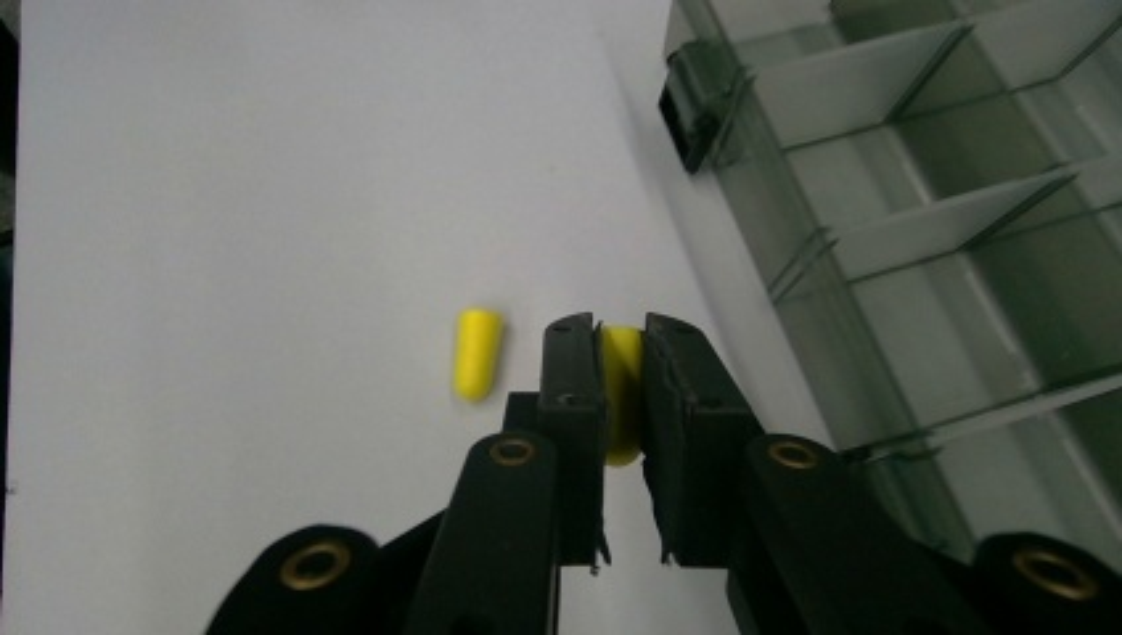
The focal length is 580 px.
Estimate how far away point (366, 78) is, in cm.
20.0
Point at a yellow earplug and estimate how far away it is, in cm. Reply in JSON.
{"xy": [480, 324], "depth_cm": 15.7}
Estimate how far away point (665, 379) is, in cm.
8.2
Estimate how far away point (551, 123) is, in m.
0.192
